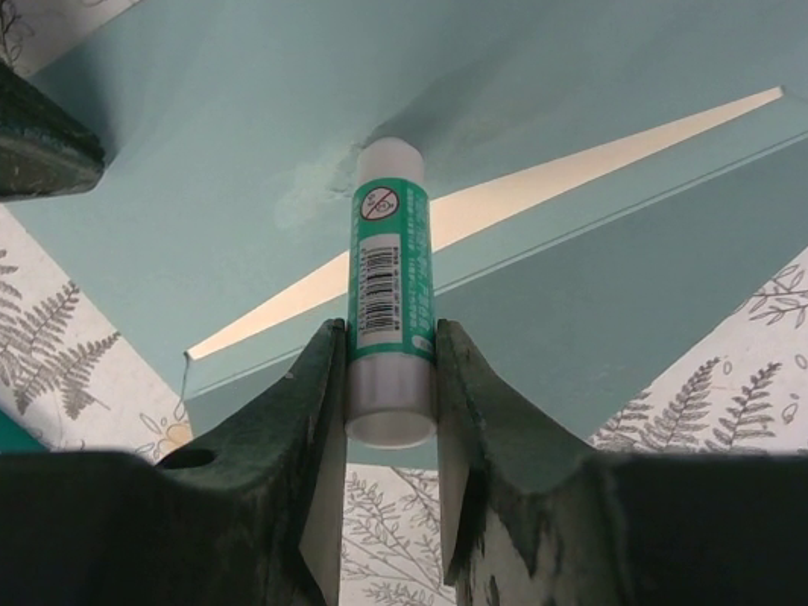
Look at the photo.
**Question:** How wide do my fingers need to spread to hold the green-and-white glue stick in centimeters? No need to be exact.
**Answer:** 2 cm

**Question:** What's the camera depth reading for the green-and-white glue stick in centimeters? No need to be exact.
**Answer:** 14 cm

